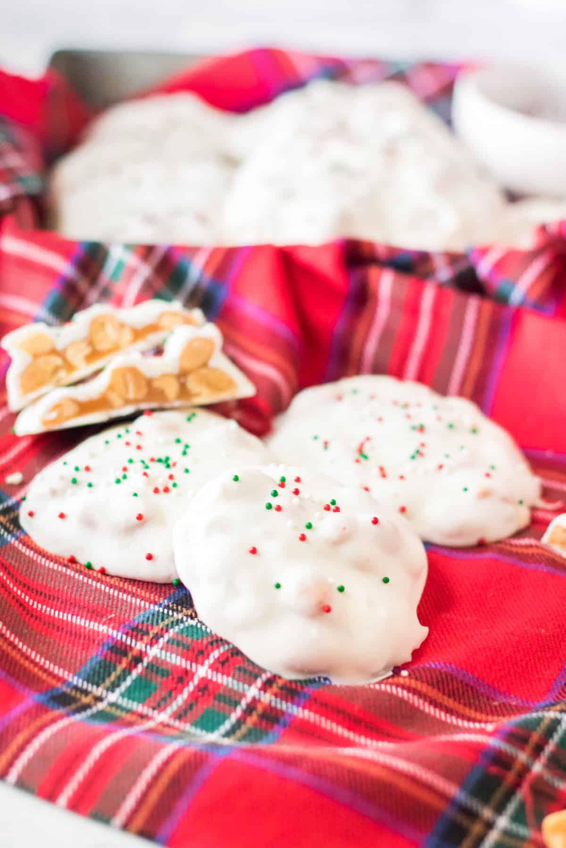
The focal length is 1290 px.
Operator: I'm curious how long the white chocolate candy at <412, 454> is. (Unit: centimeters) Answer in JSON.
Robot: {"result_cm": 6.4}
Operator: How long is the caramel filling at <153, 388> at its longest point? (Unit: centimeters) Answer in JSON.
Robot: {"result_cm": 4.5}
Operator: What is the depth value of the caramel filling at <153, 388>? (Unit: centimeters) Answer in JSON.
Robot: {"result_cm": 31.2}
Operator: In the actual world, the layer of caramel at <86, 348> is how far from the candy cut in half at <144, 383>? (Unit: centimeters) Answer in JSON.
Robot: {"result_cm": 2.0}
